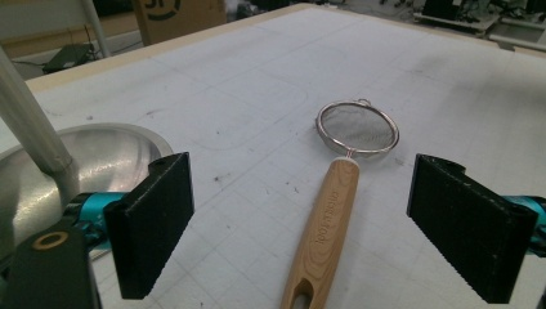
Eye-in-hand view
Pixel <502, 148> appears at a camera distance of 25 centimetres.
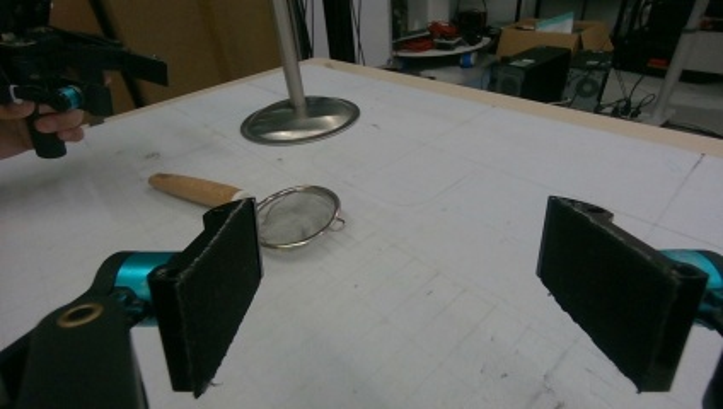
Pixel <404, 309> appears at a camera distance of 21 centimetres.
